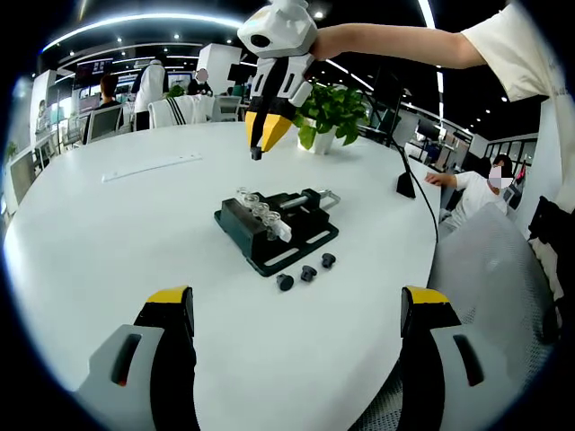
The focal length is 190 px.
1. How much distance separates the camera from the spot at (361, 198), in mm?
About 446 mm from the camera.
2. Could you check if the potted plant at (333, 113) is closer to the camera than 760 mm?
yes
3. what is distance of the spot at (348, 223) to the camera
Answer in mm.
339 mm or so.
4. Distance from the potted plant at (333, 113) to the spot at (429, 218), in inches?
Around 17.8 in.
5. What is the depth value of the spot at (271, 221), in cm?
Its depth is about 21.4 cm.
